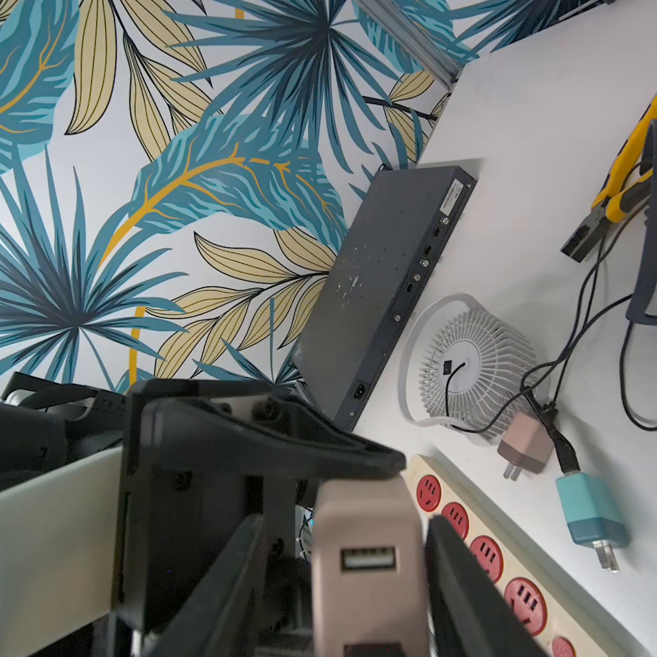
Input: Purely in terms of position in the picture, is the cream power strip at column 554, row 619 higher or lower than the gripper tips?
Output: lower
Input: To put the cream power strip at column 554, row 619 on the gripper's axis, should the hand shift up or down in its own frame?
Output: down
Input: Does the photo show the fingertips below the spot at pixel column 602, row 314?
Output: yes
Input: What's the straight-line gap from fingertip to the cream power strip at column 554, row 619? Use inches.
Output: 11.8 inches
